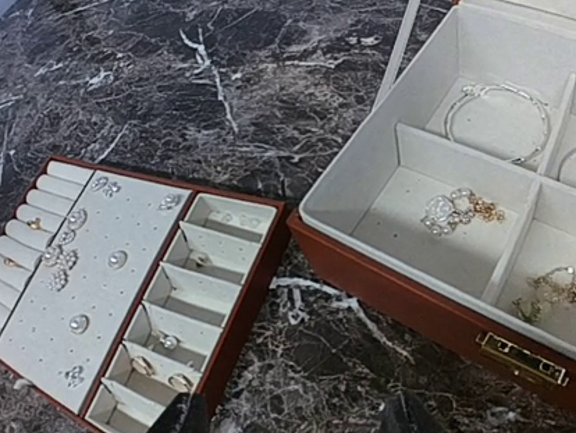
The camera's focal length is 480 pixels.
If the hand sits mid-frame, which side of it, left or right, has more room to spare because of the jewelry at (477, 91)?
left
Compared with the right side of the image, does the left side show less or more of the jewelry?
less
